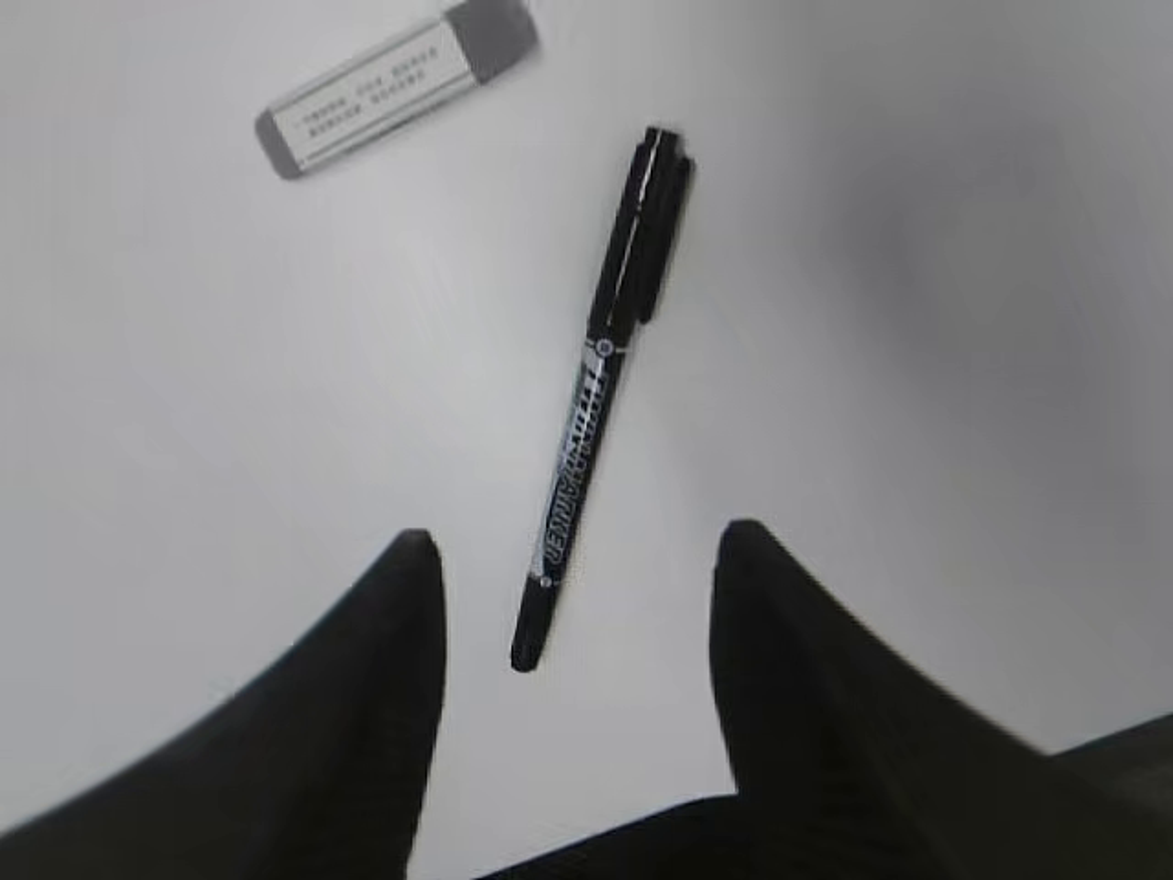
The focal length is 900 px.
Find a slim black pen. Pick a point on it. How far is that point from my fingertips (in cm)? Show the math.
Where the fingertips would meet: at (581, 594), depth ≈ 12.1 cm
Slim black pen: at (591, 393), depth ≈ 21.1 cm
Ahead = object depth − fingertip depth = 21.1 − 12.1 = 9.0 cm
Right of the fingertips ≈ 0.1 cm
Down from the fingertips ≈ -2.8 cm
Total distance = √(ahead² + right² + down²) = √(9.0² + 0.1² + (-2.8)²) = 9.4 cm
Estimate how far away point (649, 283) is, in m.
0.21
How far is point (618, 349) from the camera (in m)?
0.21
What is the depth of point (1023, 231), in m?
0.20
